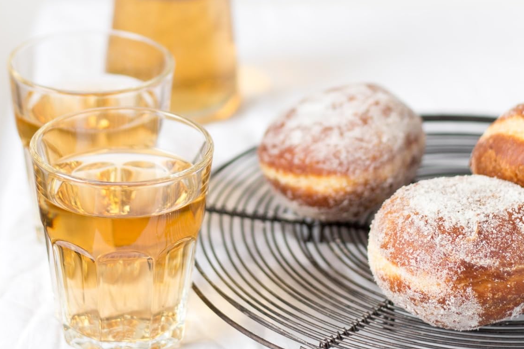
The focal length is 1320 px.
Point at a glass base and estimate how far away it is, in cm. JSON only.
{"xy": [126, 346], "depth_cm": 54.5}
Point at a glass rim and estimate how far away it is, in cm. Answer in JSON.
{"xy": [134, 109], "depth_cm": 58.0}
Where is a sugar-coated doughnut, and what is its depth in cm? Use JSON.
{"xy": [468, 249], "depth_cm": 53.9}
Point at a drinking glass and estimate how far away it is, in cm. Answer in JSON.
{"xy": [122, 223], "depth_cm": 53.1}
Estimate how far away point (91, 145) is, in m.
0.60
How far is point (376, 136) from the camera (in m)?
0.64
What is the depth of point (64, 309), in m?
0.55
